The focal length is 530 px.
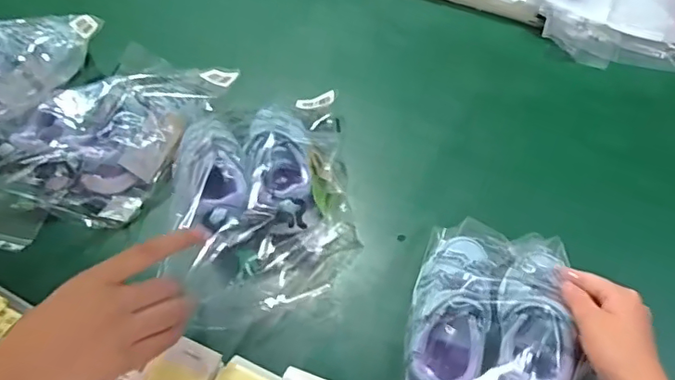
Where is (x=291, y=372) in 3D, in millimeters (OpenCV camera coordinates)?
(-40, 169, 492)

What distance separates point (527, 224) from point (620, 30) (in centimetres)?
37.2

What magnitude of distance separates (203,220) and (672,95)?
2.162ft

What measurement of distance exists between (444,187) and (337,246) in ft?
0.525

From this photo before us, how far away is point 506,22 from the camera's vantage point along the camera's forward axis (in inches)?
31.77

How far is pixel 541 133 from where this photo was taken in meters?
0.707

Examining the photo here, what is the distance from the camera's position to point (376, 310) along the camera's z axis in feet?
1.786

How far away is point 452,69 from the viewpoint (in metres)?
0.775

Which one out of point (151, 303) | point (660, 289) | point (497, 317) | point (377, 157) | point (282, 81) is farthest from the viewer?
point (282, 81)

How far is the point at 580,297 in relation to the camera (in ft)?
1.486

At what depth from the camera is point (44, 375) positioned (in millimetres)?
381

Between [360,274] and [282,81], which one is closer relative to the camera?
[360,274]

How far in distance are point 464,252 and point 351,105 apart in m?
0.308

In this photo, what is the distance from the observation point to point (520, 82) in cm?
74.9

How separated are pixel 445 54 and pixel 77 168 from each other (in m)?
0.516

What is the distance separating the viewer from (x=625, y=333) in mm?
410

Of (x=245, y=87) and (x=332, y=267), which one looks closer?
(x=332, y=267)

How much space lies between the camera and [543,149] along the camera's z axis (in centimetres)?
69.1

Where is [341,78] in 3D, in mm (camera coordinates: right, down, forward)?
(11, -163, 783)

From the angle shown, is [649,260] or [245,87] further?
[245,87]

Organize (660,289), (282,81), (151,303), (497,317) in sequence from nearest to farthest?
(151,303), (497,317), (660,289), (282,81)

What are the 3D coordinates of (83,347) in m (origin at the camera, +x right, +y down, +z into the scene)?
(-0.174, 0.110, 0.388)

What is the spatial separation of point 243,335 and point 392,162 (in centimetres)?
28.4
